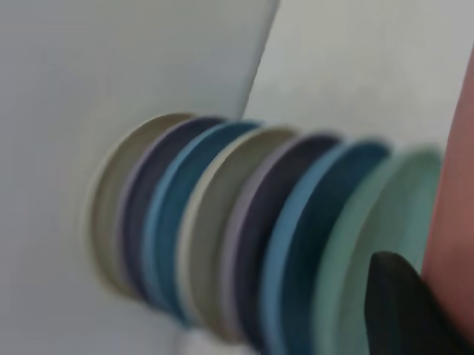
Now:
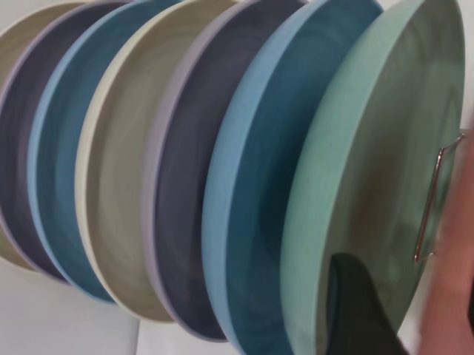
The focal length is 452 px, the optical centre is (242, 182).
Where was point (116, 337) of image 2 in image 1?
out of view
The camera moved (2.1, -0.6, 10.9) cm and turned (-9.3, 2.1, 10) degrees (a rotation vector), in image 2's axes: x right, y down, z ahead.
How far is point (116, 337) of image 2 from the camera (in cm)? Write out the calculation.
Match in image 1: out of view, so can't triangulate
Depth by eye ≈ 45.4 cm
